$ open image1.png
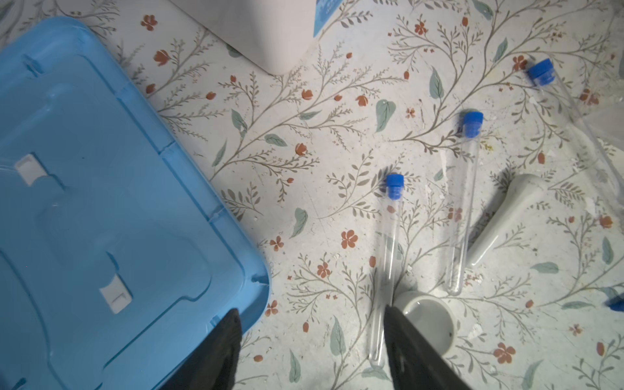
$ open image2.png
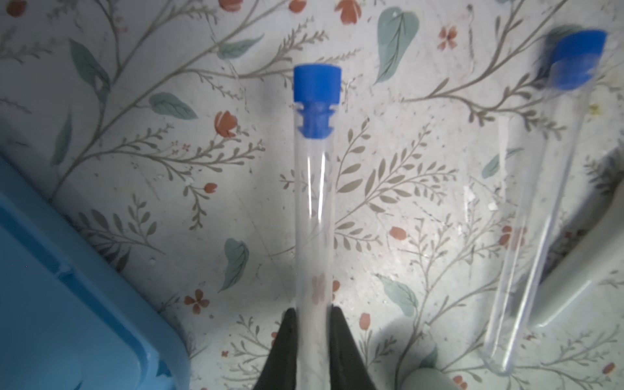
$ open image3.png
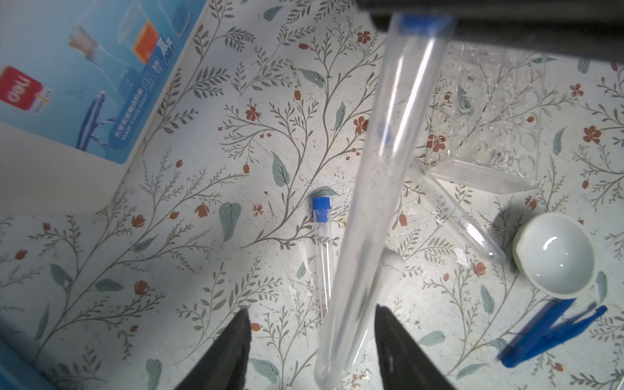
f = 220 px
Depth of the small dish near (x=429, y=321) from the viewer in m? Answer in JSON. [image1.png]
{"result_m": 0.188}
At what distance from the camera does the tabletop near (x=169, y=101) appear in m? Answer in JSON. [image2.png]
{"result_m": 0.106}
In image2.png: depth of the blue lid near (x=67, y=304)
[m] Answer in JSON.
{"result_m": 0.109}
